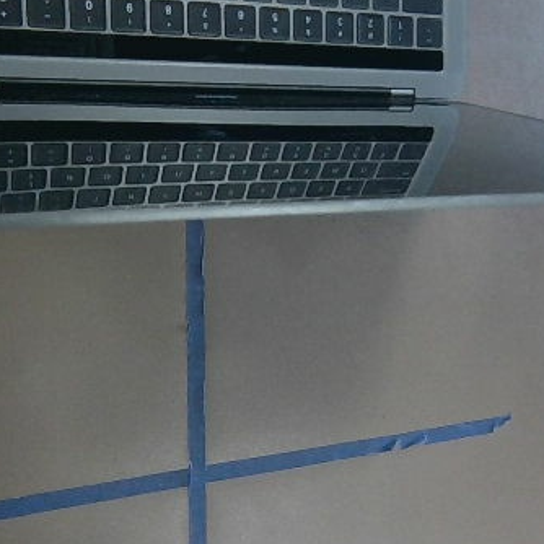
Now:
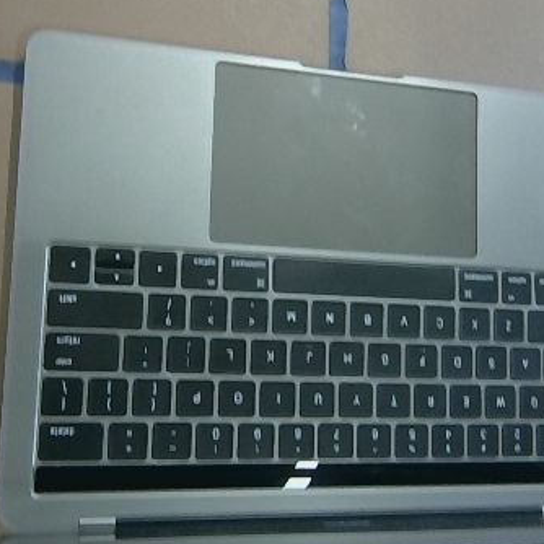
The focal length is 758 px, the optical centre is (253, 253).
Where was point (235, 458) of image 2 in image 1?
[109, 29]
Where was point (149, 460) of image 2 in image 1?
[25, 26]
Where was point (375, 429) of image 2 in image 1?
[241, 10]
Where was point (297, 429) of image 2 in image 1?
[167, 5]
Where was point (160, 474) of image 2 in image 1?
[37, 40]
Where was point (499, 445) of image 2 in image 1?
[353, 32]
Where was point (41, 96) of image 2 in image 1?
out of view
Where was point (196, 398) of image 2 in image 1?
out of view
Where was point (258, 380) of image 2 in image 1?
out of view
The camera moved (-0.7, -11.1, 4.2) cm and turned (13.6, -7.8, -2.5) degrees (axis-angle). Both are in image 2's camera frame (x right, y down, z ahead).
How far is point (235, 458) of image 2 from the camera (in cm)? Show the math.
Match in image 1: (109, 29)
Lens distortion: small
With the camera's turn undone = (109, 29) rotated by (-13.6, 7.8, 2.5) degrees = (223, 214)
Shift in y = 214 - 458 = -244 px
Pixels from centre = 214 - 253 = -39 px
Depth = (focal length * move down - pixels from centre * move ahead) / shift = (758 * (-11.1) - (-39) * 4.2) / (-244) = (-8413.8 - (-163.8)) / (-244) = -8250 / (-244) = 33.8 cm
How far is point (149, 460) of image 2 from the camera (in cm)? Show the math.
Match in image 1: (25, 26)
Lens distortion: small
With the camera's turn undone = (25, 26) rotated by (-13.6, 7.8, 2.5) degrees = (147, 209)
Shift in y = 209 - 460 = -251 px
Pixels from centre = 209 - 253 = -44 px
Depth = (focal length * move down - pixels from centre * move ahead) / shift = (758 * (-11.1) - (-44) * 4.2) / (-251) = (-8413.8 - (-184.8)) / (-251) = -8229 / (-251) = 32.8 cm
